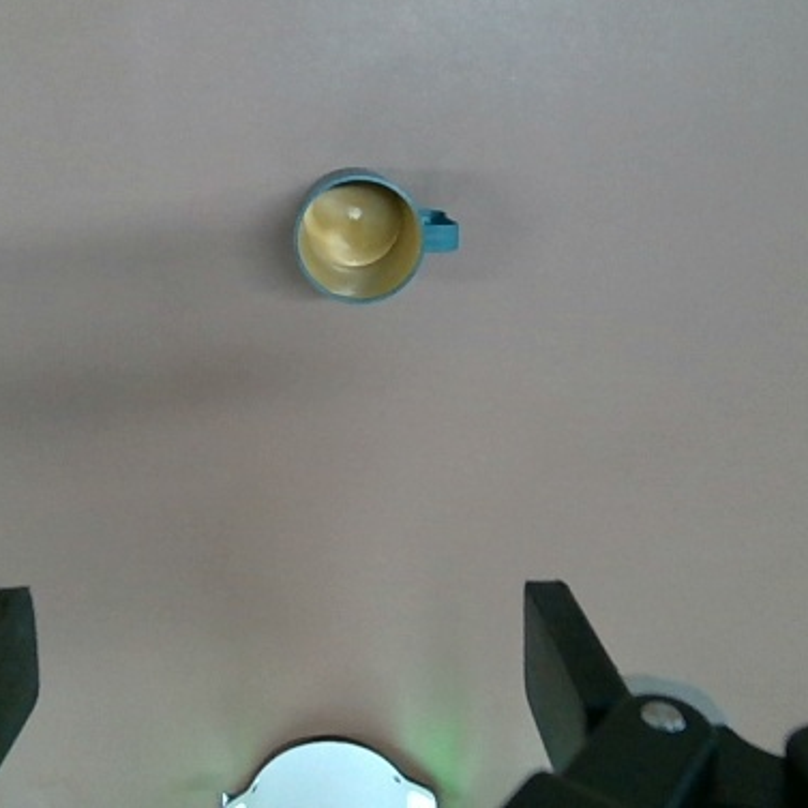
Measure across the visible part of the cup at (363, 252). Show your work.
Real size ≈ 9.2 cm
Opposite edges: (335, 299), (402, 189)
Size in the image = sqrt((402 - 335)^2 + (299 - 189)^2) = 129 px
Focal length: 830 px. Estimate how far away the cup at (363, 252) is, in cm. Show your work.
Depth = focal length * real size / size in the image = 830 * 9.2 / 129 = 59.2 cm
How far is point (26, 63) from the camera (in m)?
0.58
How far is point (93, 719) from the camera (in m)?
0.72
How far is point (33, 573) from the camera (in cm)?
68.2
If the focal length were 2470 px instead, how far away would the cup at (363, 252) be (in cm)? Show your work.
Depth = focal length * real size / size in the image = 2470 * 9.2 / 129 = 176.2 cm
